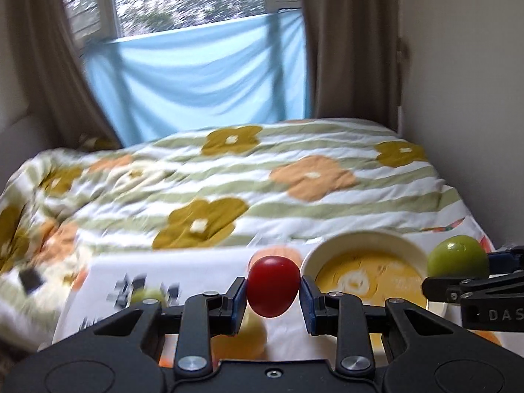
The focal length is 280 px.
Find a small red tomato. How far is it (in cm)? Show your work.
Pixel: (273, 279)
Endpoints: (269, 317), (276, 256)
Size in the image = √((276 - 269)² + (317 - 256)²) = 61 px
True size ≈ 3.2 cm
Depth = focal length × true size / size in the image = 280 × 3.2 / 61 = 14.7 cm
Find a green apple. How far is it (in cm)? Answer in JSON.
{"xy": [459, 255], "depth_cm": 16.6}
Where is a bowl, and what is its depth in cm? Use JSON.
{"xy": [381, 240], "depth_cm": 39.1}
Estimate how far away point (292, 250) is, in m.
0.423
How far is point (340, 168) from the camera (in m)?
0.938
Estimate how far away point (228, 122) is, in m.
1.533
